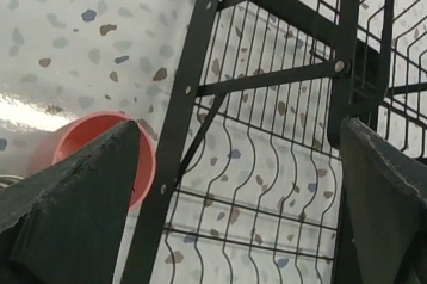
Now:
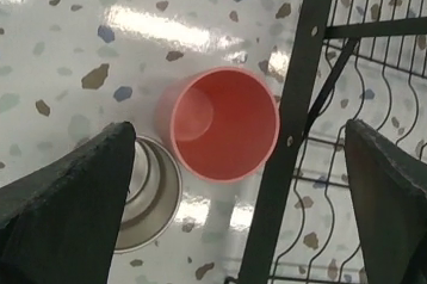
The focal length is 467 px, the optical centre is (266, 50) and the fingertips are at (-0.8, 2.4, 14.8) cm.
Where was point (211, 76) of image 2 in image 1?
[92, 121]
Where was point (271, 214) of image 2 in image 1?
[141, 268]
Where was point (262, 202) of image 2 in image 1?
[134, 256]
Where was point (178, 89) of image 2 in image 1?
[56, 140]
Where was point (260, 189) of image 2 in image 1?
[132, 242]
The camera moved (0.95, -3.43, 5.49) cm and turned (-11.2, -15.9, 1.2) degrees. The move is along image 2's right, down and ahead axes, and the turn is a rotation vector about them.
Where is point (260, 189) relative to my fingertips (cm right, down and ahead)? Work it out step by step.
Same point in image 1: (132, 242)
Lens distortion: small
With the camera's turn undone = (132, 242) rotated by (11.2, 15.9, -1.2) degrees = (272, 138)
Shift in y = 138 - 189 = -51 px
Pixels from centre = 138 - 50 = 88 px
Depth = (focal length * move down - pixels from centre * move ahead) / shift = (467 * (-3.43) - 88 * 5.49) / (-51) = (-1601.81 - 483.12) / (-51) = -2084.93 / (-51) = 40.9 cm
Right of the camera = (x - centre x) * depth / focal length = (260 - 266) * 40.9 / 467 = -0.5 cm
Down from the camera = (y - centre y) * depth / focal length = (189 - 50) * 40.9 / 467 = 12.2 cm
Offset = (right, down, depth) - fingertips = (-0.5, 12.2, 40.9) - (-0.8, 2.4, 14.8) = (0.3, 9.8, 26.1) cm
Between the fingers? no
